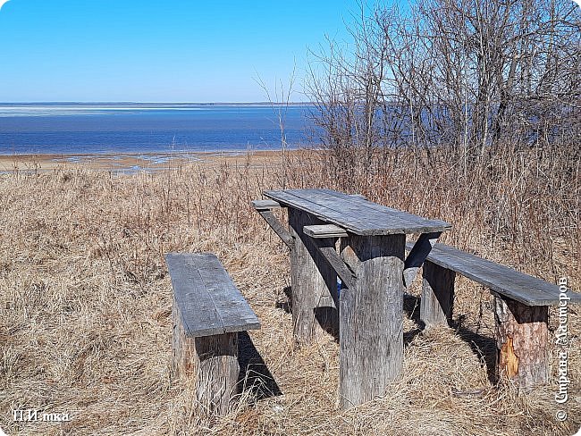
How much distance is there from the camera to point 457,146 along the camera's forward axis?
723 cm

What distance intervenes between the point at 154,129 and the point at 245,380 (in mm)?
53644

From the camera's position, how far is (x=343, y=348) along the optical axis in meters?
3.26

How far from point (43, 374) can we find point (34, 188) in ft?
22.0

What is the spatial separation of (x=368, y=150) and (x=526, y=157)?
6.63 ft

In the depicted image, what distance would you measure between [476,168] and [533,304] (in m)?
3.86

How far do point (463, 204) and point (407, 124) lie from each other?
1.90 meters

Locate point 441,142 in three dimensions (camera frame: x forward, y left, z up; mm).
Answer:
(7441, -2032, 1019)

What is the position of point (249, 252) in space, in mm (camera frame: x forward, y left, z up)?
(6250, 461, -390)

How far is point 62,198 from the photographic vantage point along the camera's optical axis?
28.9ft

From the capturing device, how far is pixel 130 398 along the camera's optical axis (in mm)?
3359

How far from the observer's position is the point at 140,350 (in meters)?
4.04

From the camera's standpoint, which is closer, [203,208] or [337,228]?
[337,228]

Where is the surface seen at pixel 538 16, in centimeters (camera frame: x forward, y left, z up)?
(689, -310, 252)

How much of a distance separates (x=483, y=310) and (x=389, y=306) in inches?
76.9

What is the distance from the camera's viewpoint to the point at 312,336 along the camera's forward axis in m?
4.28

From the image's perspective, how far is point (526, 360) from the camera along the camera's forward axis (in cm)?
328

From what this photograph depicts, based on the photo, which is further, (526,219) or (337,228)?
(526,219)

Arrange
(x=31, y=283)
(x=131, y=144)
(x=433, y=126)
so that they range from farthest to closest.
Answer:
(x=131, y=144) > (x=433, y=126) > (x=31, y=283)

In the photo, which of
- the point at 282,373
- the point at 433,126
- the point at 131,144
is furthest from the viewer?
the point at 131,144

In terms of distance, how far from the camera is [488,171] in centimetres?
689

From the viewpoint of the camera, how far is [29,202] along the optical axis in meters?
8.45

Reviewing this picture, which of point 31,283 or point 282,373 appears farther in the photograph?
point 31,283
